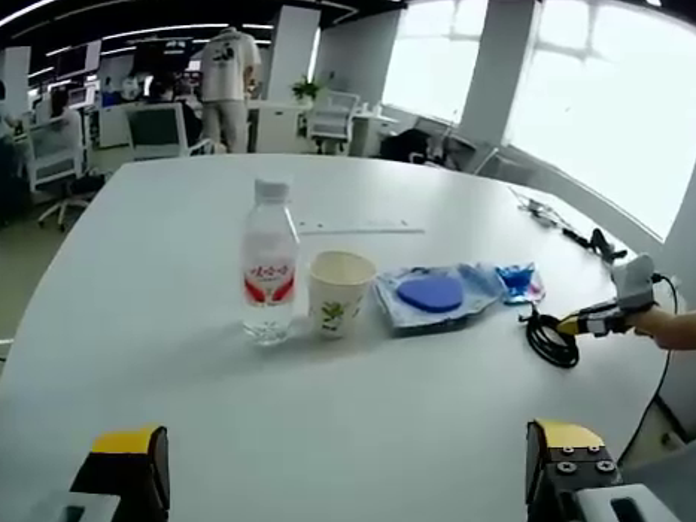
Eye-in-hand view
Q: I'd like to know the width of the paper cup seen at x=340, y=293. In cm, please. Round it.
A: 6 cm
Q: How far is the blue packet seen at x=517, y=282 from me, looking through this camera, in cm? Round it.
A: 51 cm
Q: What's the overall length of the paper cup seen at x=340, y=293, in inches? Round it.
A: 4 in
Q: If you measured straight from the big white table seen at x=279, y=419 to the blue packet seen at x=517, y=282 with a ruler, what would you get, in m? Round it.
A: 0.48 m
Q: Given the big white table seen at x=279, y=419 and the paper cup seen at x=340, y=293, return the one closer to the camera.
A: The big white table
